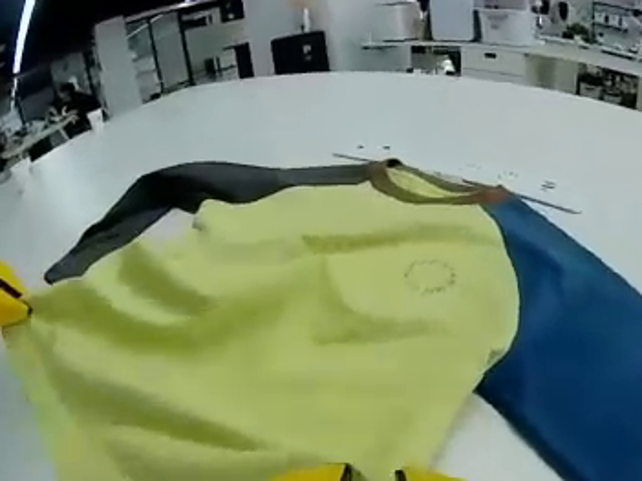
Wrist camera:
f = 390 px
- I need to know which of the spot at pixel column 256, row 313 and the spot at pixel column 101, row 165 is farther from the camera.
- The spot at pixel column 101, row 165, it's more distant.
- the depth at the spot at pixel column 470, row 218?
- 29cm.
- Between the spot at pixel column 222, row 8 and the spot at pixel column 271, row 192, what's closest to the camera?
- Going with the spot at pixel column 271, row 192.
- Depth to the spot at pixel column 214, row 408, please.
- Its depth is about 17cm.
